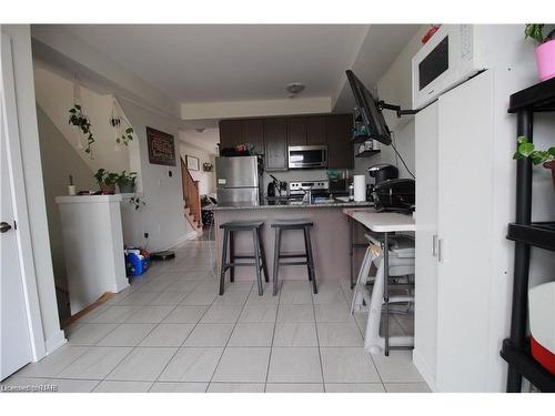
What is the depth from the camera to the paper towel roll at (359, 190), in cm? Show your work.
Edges: (359, 174), (359, 202)
True size across the line of sight ≈ 29.3 cm
Size in the image = 202 − 174 = 28 px
Focal length ≈ 270 px
Depth = focal length × true size / size in the image = 270 × 29.3 / 28 = 282.5 cm
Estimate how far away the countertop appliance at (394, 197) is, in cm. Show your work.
Edges: (373, 195), (415, 195)
True size across the line of sight ≈ 30.5 cm
Size in the image = 415 − 373 = 42 px
Depth = focal length × true size / size in the image = 270 × 30.5 / 42 = 196.1 cm
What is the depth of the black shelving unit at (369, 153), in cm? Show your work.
Edges: (355, 155), (380, 151)
True size across the line of sight ≈ 35.8 cm
Size in the image = √((380 − 355)² + (155 − 151)²) = 25 px
Depth = focal length × true size / size in the image = 270 × 35.8 / 25 = 386.6 cm
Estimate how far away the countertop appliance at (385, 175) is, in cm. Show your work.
Edges: (369, 176), (398, 168)
True size across the line of sight ≈ 30.7 cm
Size in the image = √((398 − 369)² + (176 − 168)²) = 30 px
Depth = focal length × true size / size in the image = 270 × 30.7 / 30 = 276.3 cm
